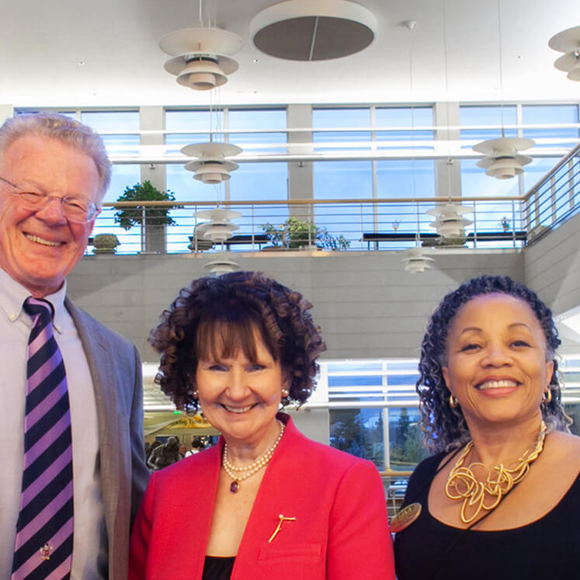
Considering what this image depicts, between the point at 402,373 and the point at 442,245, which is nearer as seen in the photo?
the point at 442,245

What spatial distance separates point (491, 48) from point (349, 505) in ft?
51.6

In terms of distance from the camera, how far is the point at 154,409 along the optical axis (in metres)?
8.79

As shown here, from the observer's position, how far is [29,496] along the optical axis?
1.87 m

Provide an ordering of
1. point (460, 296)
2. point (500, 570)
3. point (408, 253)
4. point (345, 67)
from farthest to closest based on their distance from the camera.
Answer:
point (345, 67) → point (408, 253) → point (460, 296) → point (500, 570)

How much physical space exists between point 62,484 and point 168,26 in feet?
46.3

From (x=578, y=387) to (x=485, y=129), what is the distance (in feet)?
19.1

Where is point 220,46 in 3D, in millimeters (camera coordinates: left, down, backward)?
(741, -2574, -9738)

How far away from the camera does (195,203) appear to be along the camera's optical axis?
1472cm

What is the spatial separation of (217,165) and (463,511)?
11.1m

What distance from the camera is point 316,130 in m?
19.6

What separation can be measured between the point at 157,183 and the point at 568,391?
949cm

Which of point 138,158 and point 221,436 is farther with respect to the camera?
point 138,158

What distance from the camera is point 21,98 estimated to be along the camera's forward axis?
62.6ft

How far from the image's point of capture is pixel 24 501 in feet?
6.10

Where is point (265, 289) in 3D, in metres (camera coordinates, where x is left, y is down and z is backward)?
(0.06, 0.00, -2.02)

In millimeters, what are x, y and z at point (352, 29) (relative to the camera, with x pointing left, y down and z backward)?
(-954, -3960, -14049)

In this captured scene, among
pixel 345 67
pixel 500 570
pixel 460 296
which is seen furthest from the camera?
pixel 345 67

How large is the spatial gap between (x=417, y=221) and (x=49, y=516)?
1449 centimetres

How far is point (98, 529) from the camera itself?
1.99 meters

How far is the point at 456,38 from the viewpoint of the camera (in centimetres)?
1595

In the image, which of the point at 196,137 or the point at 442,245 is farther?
the point at 196,137

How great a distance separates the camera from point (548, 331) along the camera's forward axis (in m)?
2.24
